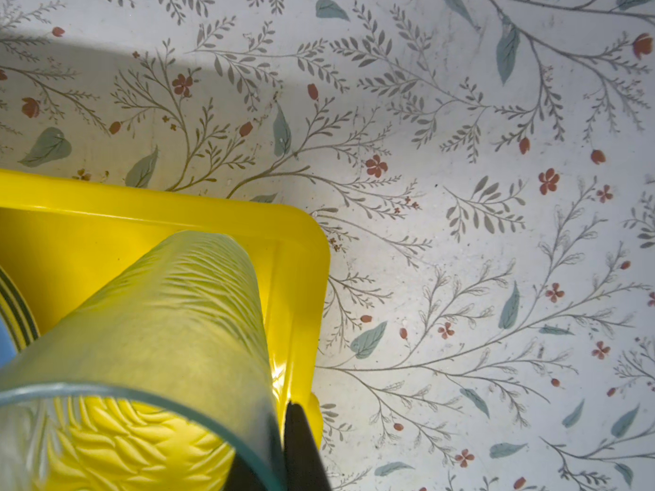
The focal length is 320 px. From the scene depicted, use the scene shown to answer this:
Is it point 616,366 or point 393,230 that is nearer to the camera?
point 393,230

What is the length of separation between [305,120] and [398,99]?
65 mm

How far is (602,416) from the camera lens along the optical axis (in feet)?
0.975

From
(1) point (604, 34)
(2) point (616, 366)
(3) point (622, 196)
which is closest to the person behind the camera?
(1) point (604, 34)

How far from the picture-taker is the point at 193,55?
7.50 inches

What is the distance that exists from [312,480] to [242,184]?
0.175 metres

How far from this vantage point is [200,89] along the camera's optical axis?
0.194m

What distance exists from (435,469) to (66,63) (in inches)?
15.02

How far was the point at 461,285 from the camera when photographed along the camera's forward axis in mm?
254

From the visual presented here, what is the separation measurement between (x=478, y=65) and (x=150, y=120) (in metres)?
0.223

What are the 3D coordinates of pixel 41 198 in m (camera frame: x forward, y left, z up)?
(0.100, 0.104, 0.016)

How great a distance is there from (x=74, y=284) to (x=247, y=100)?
0.532 feet

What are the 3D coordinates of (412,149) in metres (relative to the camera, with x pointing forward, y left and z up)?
(0.232, -0.056, 0.062)

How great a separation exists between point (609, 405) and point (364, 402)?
0.202 metres

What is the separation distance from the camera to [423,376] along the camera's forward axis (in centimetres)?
25.9

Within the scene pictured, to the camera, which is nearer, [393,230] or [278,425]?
[278,425]

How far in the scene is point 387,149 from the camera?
0.228 meters

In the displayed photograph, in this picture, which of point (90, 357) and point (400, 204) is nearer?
point (90, 357)

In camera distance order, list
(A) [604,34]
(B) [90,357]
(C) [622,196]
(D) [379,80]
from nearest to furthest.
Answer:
(B) [90,357], (D) [379,80], (A) [604,34], (C) [622,196]

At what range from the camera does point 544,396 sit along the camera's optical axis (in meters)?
0.283

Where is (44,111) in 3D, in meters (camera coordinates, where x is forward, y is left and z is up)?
(0.174, 0.179, 0.080)

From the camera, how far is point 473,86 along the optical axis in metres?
0.235

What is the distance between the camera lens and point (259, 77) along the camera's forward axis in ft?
0.661
